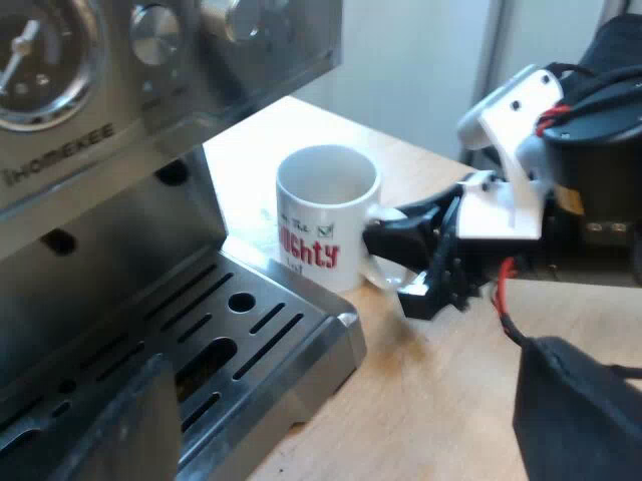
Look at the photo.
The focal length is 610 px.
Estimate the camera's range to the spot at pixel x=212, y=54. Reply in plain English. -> The depth of the spot at pixel x=212, y=54 is 22.6 centimetres.
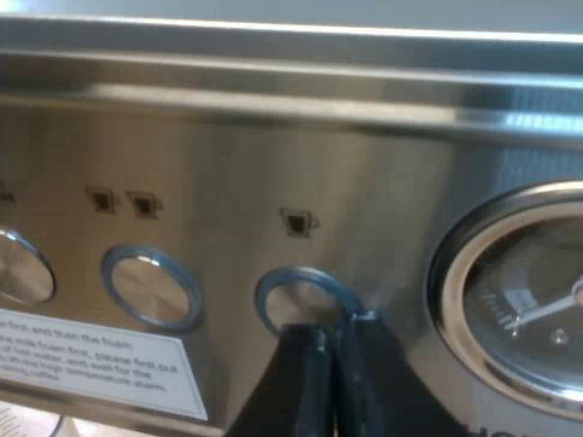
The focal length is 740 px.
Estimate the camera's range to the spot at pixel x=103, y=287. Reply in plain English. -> The depth of the spot at pixel x=103, y=287 is 14.3 centimetres.
